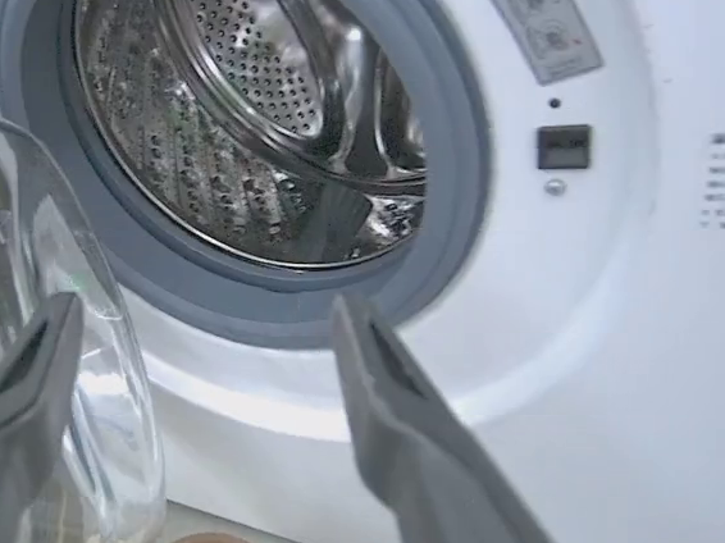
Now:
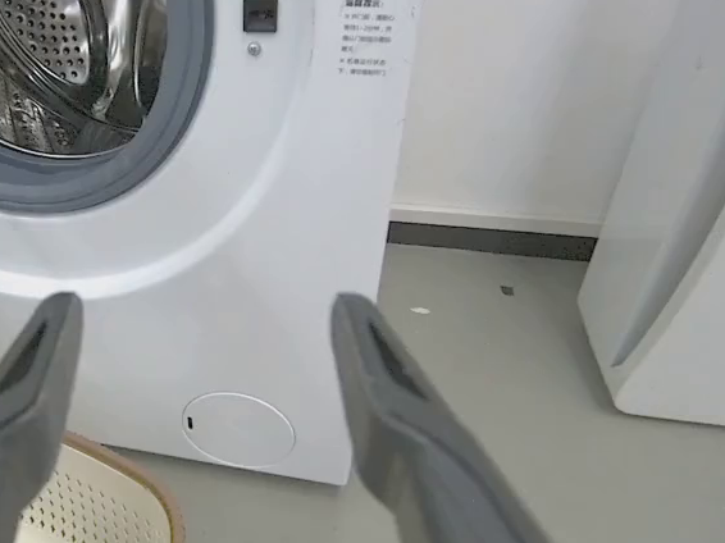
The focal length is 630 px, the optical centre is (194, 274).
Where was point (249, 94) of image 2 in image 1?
[552, 235]
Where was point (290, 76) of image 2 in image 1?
[616, 219]
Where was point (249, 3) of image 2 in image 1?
[545, 133]
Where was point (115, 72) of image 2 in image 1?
[352, 122]
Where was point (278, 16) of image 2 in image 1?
[593, 146]
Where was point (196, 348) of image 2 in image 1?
hidden
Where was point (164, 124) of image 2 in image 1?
[427, 271]
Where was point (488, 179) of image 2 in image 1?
out of view
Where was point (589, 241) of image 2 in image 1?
out of view
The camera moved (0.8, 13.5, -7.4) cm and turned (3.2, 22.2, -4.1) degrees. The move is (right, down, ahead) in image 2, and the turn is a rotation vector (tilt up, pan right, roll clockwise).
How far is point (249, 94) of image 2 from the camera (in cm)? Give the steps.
In image 1: (552, 235)
Lens distortion: small
Without the rotation = (552, 235) rotated by (-3.2, -22.2, 4.1) degrees = (276, 288)
Shift in y = 288 - 94 = 194 px
Pixels from centre = 288 - 274 = 14 px
Depth = (focal length * move down - pixels from centre * move ahead) / shift = (630 * 13.5 - 14 * (-7.4)) / 194 = (8505 - (-103.6)) / 194 = 8608.6 / 194 = 44.4 cm
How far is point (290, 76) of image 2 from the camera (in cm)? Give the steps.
In image 1: (616, 219)
Lens distortion: small
Without the rotation = (616, 219) rotated by (-3.2, -22.2, 4.1) degrees = (324, 278)
Shift in y = 278 - 76 = 202 px
Pixels from centre = 278 - 274 = 4 px
Depth = (focal length * move down - pixels from centre * move ahead) / shift = (630 * 13.5 - 4 * (-7.4)) / 202 = (8505 - (-29.6)) / 202 = 8534.6 / 202 = 42.3 cm
